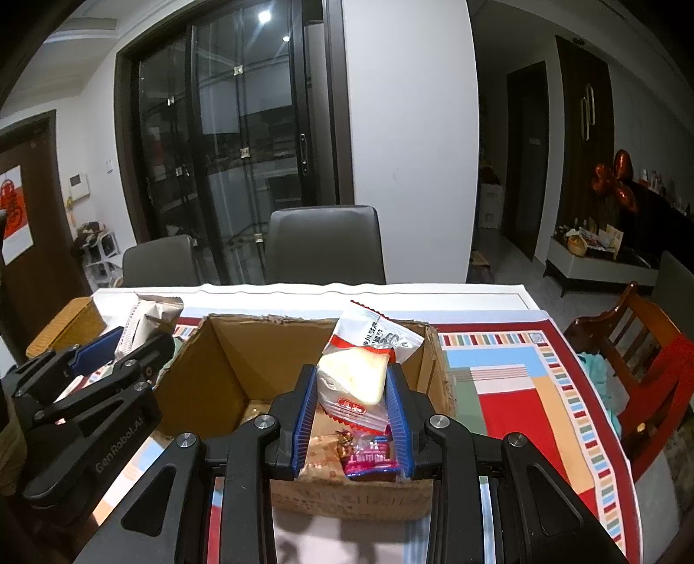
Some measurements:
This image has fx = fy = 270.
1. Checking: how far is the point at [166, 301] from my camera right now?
The scene depth at the point at [166, 301] is 14.2 cm.
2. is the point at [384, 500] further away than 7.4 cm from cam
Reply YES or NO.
YES
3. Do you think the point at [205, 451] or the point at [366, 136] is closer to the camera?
The point at [205, 451] and the point at [366, 136] differ in depth, and the closer of them is the point at [205, 451].
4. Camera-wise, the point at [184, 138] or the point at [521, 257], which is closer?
Comparing the point at [184, 138] with the point at [521, 257], the nearer to the camera is the point at [184, 138].
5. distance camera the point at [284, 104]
The point at [284, 104] is at a depth of 105.1 cm.
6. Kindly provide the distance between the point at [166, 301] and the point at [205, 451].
Going straight from the point at [166, 301] to the point at [205, 451] covers 11.6 cm.
